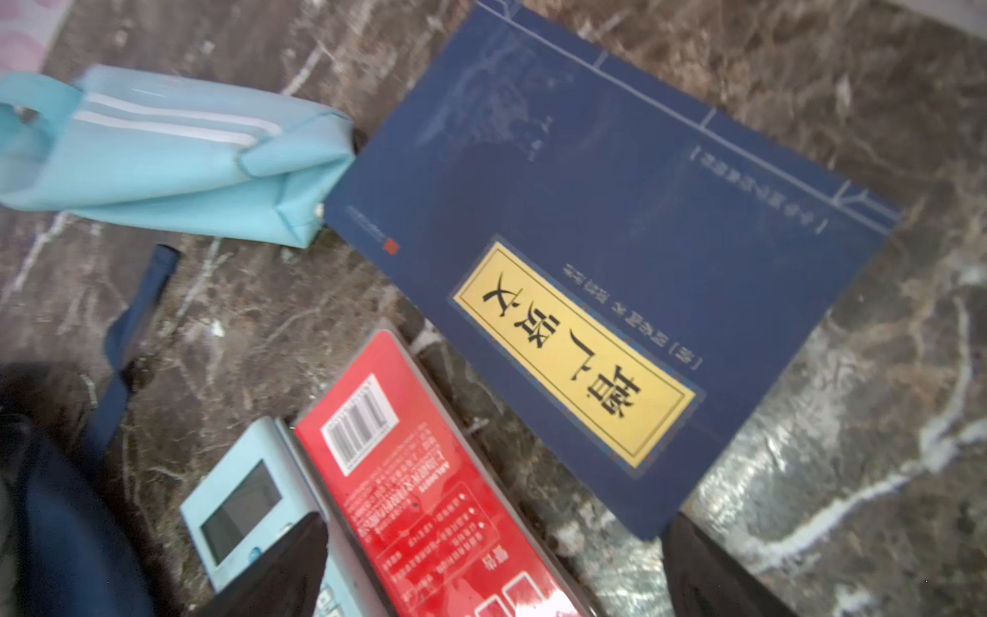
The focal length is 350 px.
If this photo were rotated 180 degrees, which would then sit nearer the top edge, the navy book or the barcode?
the barcode
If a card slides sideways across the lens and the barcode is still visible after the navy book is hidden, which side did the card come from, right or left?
right
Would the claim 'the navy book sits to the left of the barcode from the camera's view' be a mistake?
yes
